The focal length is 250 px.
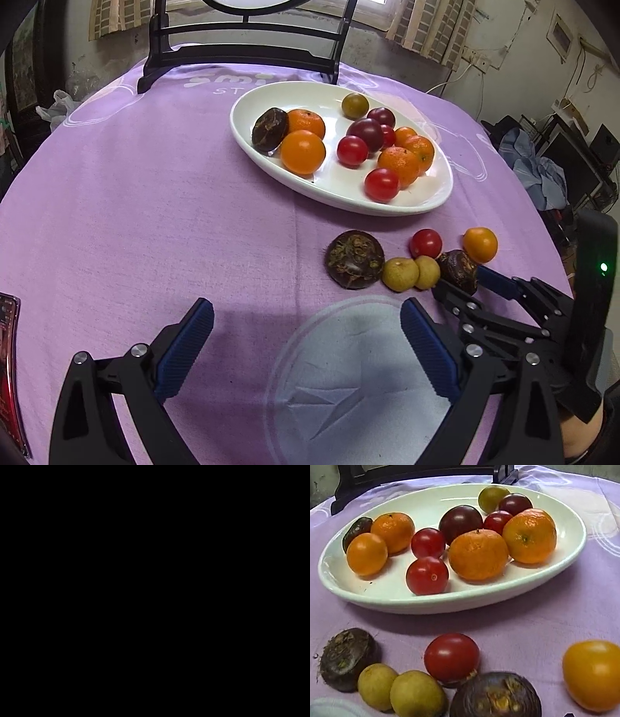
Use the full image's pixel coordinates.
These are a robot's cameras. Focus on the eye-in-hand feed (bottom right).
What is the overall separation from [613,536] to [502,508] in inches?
5.04

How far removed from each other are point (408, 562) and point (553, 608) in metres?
0.136

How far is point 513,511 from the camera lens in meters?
0.242

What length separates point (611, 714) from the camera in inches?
4.11

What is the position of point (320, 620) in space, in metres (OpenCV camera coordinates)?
(-0.131, 0.018, 0.195)

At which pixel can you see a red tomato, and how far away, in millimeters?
[452, 658], 122 millimeters

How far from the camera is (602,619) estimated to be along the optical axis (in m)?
0.158

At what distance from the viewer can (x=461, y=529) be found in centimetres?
21.3

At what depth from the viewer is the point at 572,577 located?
0.196m

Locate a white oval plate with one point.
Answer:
(352, 592)

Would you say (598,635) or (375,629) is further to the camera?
(375,629)

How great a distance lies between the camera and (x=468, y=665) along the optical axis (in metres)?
0.123

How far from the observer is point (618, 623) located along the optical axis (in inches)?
6.04

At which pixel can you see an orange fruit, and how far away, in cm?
[598, 675], 9.8 cm

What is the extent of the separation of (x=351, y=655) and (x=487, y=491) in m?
0.239

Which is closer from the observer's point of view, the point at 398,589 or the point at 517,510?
the point at 398,589

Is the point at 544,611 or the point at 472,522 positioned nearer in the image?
the point at 544,611

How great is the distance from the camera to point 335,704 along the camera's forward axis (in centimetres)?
13.1

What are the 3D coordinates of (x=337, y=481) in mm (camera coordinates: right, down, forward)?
(-774, -707, 1243)

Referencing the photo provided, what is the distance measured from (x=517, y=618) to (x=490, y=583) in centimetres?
3.5
